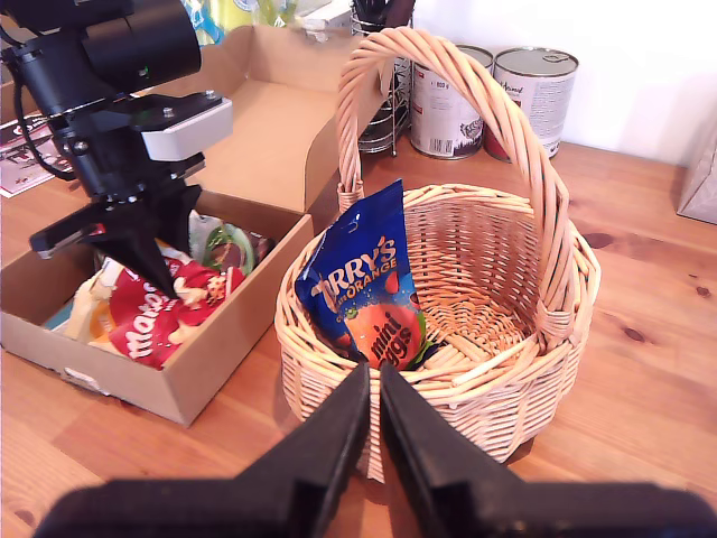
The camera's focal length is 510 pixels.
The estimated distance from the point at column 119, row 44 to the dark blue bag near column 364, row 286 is 8.5 in.
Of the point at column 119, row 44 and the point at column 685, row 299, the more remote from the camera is the point at column 685, row 299.
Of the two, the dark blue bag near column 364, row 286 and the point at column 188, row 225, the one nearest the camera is the dark blue bag near column 364, row 286.
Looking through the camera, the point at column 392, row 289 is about 14.4 in away.
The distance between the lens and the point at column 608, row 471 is 13.5 in.
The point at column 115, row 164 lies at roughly 13.3 in from the camera.
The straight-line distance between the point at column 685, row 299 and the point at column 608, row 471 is 8.2 in.
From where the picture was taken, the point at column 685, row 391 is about 15.4 in away.
